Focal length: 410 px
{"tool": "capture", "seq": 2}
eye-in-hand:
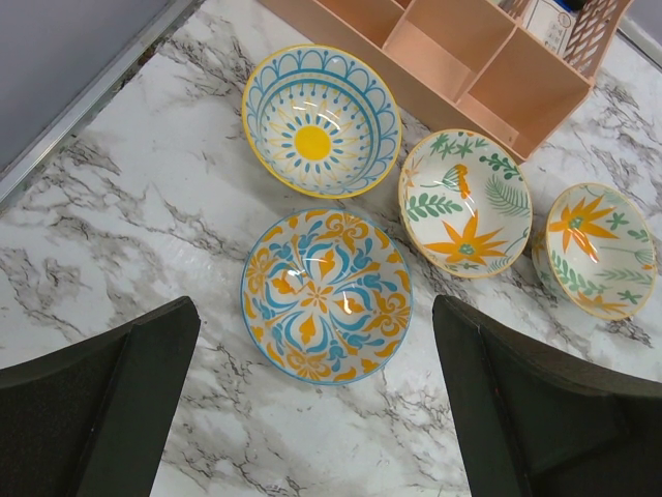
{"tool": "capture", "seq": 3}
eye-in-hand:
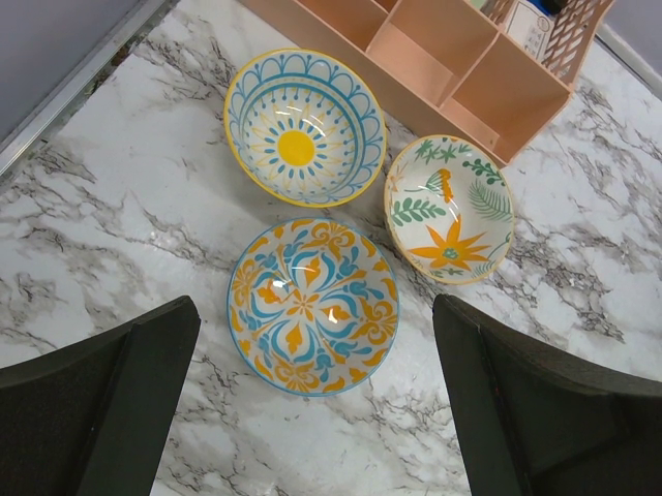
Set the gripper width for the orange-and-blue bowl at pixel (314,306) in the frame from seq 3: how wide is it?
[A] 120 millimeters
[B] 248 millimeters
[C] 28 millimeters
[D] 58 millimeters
A
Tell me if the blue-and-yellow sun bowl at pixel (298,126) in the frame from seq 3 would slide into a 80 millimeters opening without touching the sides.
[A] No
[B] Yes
A
